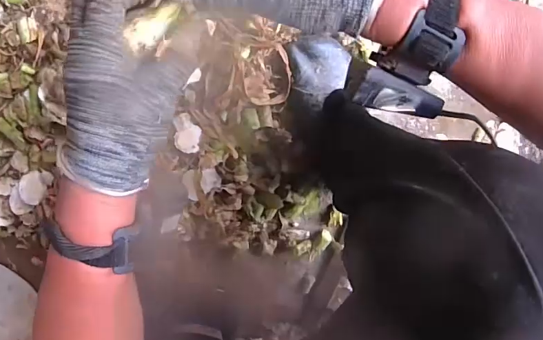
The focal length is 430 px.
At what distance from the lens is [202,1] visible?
0.780 ft

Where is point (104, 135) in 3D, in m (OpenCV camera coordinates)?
(-0.099, -0.020, 0.238)

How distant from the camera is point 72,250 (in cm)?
25.0

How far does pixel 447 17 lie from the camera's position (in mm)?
227

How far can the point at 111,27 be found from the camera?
0.23 metres

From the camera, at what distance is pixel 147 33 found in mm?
258

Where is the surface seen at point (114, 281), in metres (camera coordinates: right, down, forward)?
(-0.106, 0.079, 0.272)

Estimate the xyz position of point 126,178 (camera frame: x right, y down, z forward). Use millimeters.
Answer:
(-90, 6, 253)

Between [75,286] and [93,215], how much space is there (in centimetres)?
5.7

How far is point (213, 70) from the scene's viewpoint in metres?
0.43

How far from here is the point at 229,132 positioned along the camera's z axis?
47.8 cm

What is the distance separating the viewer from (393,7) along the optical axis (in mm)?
228

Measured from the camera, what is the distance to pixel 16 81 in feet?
1.36
